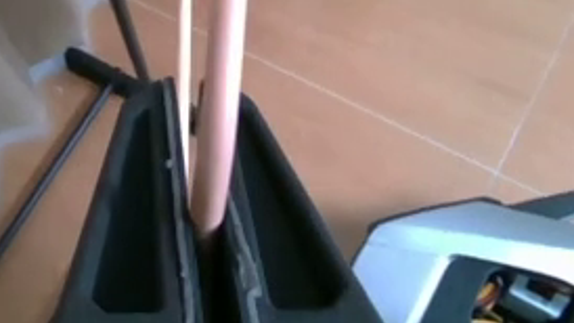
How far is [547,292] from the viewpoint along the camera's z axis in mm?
957

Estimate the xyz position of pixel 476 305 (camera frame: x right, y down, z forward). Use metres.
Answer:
(0.234, 0.183, 0.963)

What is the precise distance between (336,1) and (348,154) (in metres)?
0.327

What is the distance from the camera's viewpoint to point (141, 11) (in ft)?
4.581

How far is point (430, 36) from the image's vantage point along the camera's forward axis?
1.389 meters

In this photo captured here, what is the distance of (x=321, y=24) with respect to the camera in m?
1.393

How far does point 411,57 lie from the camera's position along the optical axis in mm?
1370

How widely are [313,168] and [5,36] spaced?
60.2 centimetres

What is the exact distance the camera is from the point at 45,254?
3.944 feet

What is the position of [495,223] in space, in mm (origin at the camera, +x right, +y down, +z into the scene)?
(257, 77, 963)

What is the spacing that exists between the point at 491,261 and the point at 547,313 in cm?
8.7

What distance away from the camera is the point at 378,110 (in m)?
1.329

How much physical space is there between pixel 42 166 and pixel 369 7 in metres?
0.712

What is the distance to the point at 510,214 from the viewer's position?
37.89 inches

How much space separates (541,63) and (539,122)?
12.0cm

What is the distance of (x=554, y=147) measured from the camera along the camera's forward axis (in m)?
1.311

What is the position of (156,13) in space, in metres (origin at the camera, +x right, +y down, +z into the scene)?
(-0.271, -0.307, 1.395)

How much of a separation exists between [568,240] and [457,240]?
0.413 feet
